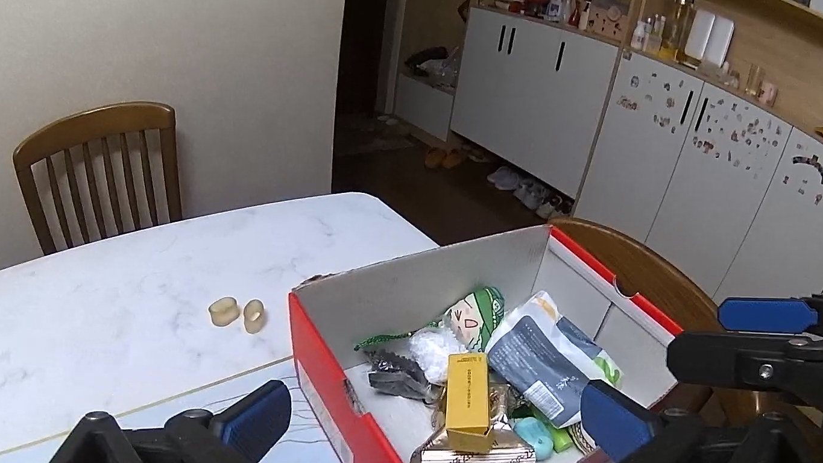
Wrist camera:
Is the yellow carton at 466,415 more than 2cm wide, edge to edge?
yes
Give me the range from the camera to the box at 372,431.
24.1cm
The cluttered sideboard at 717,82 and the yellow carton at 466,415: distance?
180.5cm
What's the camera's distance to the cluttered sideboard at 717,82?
143.6cm
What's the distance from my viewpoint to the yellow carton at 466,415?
31.0cm
